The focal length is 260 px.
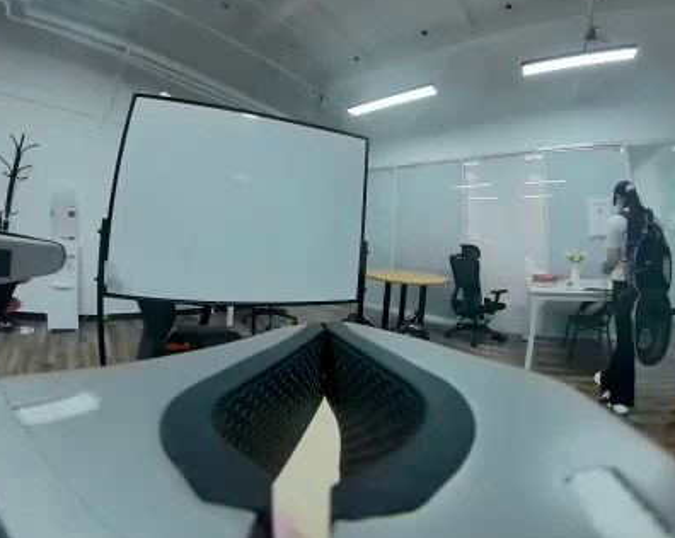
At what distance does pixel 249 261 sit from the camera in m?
1.103

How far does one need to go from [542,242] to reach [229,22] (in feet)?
15.682

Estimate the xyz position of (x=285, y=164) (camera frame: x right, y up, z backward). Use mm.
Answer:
(-239, 470, -1085)

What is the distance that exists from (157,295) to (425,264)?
132.66 inches

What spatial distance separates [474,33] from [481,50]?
35.0cm

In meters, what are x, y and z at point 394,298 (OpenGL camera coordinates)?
(0.818, -0.443, -3.771)

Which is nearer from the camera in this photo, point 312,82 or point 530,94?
point 530,94

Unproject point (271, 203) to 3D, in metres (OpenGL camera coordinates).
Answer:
(-0.293, 0.284, -1.094)

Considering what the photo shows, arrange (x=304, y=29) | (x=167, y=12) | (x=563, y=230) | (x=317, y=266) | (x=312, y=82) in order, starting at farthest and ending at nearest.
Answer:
(x=312, y=82), (x=563, y=230), (x=304, y=29), (x=167, y=12), (x=317, y=266)

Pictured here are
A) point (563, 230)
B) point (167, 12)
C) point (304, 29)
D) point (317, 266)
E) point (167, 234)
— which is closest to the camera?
point (167, 234)

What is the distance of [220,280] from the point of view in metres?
1.065

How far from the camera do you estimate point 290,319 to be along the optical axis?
3.302m

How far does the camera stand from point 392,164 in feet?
12.686

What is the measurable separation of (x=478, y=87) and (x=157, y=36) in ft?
14.224

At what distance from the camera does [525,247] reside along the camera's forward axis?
2838mm

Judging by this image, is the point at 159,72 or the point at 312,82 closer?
the point at 159,72

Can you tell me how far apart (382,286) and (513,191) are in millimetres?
2312

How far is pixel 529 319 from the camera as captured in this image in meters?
2.850

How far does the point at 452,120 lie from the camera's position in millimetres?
3189

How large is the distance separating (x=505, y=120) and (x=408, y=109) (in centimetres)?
156.1

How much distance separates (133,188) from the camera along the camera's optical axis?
2.764 feet

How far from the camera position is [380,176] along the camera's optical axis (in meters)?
4.019

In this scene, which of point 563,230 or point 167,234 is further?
point 563,230
